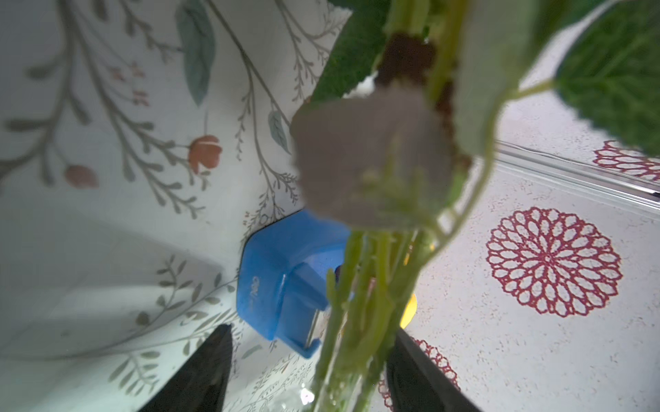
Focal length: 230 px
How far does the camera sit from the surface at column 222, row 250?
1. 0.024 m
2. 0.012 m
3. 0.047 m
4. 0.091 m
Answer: 4
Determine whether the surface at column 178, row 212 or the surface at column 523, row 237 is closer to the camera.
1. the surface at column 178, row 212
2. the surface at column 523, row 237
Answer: 1
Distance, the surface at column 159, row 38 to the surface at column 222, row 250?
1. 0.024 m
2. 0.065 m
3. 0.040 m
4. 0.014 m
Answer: 2
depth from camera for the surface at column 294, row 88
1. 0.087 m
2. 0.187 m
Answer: 1
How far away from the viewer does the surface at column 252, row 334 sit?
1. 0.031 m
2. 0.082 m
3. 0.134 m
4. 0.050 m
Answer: 3
